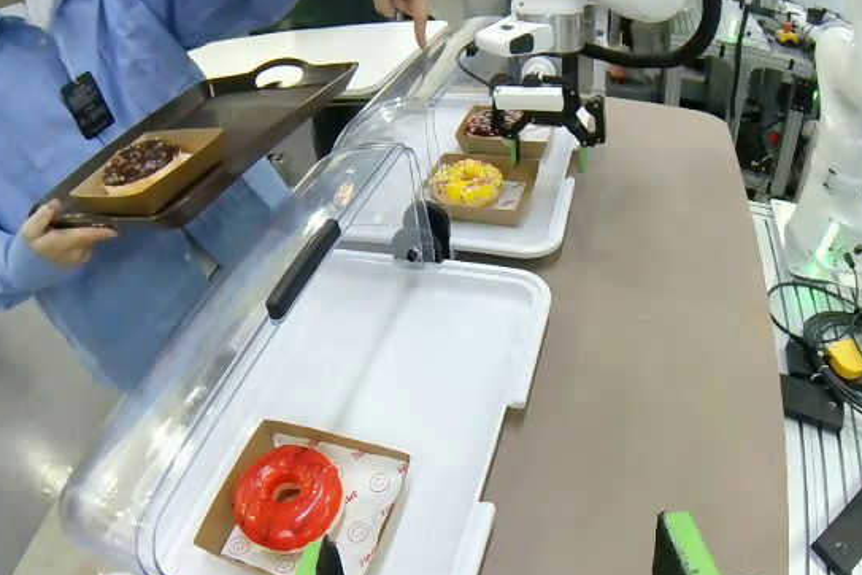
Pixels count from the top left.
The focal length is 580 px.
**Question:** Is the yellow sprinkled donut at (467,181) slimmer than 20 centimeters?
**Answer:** Yes.

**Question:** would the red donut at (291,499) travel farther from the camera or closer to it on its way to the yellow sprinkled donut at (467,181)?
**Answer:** Farther.

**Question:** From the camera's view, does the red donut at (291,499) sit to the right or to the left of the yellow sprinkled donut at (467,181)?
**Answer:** Left.

